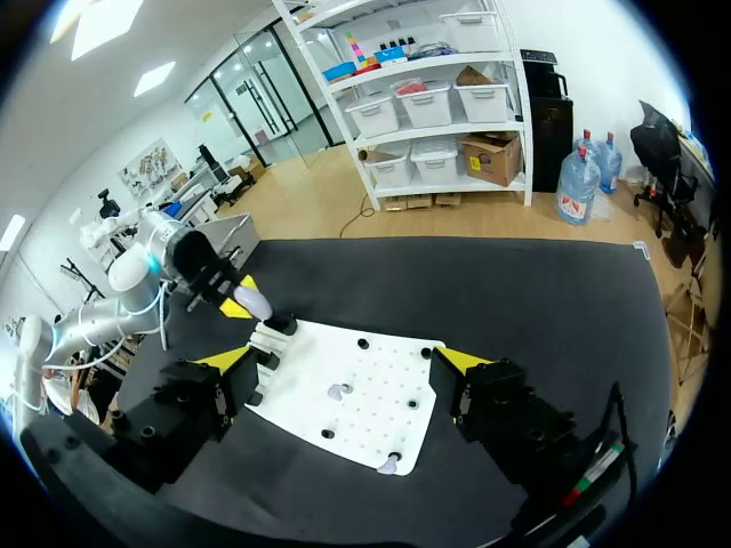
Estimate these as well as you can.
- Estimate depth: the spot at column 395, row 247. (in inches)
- It's 15.7 inches away.
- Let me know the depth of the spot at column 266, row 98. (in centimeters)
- I'd estimate 302.2 centimeters.
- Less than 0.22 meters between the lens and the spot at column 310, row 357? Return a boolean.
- false
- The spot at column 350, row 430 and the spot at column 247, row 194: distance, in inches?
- Around 150.4 inches.
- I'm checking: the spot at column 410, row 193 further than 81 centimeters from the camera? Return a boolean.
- true
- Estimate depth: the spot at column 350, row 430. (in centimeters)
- 22.1 centimeters, roughly.
